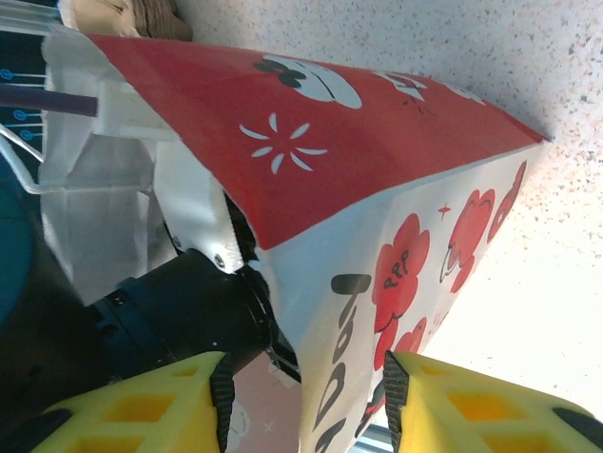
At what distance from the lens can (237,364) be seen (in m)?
0.142

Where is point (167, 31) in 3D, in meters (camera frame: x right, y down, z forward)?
(-0.149, -0.217, 0.414)

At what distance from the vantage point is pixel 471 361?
32.7 centimetres

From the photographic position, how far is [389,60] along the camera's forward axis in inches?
12.28

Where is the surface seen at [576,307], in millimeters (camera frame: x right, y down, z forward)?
(200, 59, 266)

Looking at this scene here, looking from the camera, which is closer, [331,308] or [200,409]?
[200,409]

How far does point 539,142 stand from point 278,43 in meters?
0.262

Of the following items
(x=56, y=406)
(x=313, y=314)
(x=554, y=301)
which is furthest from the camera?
(x=554, y=301)

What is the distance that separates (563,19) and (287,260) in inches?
10.40

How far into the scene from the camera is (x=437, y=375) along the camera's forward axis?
7.4 centimetres

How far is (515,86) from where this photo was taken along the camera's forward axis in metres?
0.259

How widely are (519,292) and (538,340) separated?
0.132 ft

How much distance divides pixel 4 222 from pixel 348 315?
0.278 ft

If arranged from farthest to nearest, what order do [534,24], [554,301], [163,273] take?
[554,301] → [534,24] → [163,273]

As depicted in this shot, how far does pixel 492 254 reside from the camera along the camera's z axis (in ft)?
0.967

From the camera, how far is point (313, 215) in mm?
93

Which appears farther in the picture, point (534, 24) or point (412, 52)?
point (412, 52)

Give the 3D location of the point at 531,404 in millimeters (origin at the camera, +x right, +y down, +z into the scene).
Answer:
(39, 31, 63)

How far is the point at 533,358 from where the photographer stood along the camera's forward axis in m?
0.293

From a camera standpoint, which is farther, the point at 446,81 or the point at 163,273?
the point at 446,81

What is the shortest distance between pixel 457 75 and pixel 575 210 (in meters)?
0.128

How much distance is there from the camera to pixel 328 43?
1.126 feet

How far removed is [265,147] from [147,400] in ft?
0.214
